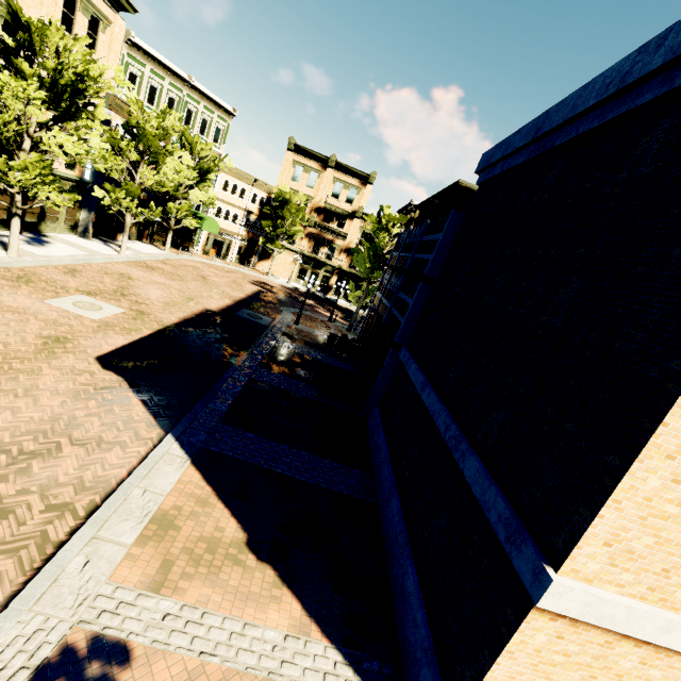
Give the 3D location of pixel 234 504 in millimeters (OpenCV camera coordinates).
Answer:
(-2342, 3636, 7531)

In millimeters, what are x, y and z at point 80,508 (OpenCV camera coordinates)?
(-4814, 3101, 6301)

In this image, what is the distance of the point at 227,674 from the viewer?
4770 mm

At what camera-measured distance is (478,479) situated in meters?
5.57

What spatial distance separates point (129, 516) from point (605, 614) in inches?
290

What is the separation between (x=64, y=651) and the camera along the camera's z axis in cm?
438

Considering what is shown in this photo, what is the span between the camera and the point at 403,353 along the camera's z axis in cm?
1222

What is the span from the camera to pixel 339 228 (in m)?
41.7

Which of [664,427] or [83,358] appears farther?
[83,358]

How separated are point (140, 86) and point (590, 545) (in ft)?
119

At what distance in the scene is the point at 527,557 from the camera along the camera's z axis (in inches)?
162

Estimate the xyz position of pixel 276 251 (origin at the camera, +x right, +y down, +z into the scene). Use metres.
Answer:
(-7.49, -10.33, 39.59)

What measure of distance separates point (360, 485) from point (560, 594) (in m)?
6.47

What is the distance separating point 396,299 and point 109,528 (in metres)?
14.1

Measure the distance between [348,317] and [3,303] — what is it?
26502 millimetres

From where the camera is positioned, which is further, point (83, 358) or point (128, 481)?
point (83, 358)

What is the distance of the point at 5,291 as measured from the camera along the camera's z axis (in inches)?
513

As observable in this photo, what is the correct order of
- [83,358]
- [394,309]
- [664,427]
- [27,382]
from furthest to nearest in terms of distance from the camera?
[394,309] → [83,358] → [27,382] → [664,427]

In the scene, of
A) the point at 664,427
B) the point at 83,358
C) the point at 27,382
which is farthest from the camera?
the point at 83,358

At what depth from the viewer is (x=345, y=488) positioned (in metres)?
9.40

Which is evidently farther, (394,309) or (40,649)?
(394,309)

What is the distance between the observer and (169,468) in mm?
7762

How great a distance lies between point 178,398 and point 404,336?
8.39 metres
